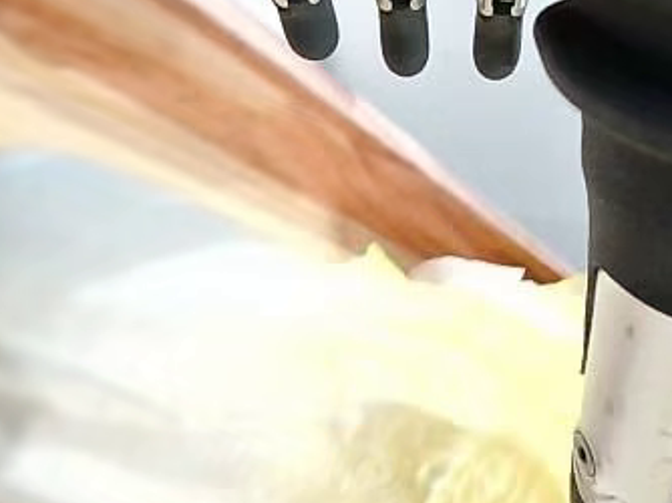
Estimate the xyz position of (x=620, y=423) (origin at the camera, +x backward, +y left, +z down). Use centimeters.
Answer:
(-9.3, -4.6, 2.8)

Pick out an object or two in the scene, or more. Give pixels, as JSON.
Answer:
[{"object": "cabbage", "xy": [174, 401]}]

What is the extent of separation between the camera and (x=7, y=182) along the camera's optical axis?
14.7 cm

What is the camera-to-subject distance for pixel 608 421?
95mm

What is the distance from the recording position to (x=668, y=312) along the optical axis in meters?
0.073

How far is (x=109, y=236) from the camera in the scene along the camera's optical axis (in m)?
0.155

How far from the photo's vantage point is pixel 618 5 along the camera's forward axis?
55 mm

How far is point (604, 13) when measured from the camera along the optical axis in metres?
0.058

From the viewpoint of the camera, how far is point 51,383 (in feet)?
0.502

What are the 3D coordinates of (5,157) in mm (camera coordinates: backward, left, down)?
(-154, 72, -21)

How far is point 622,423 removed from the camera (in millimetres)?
92
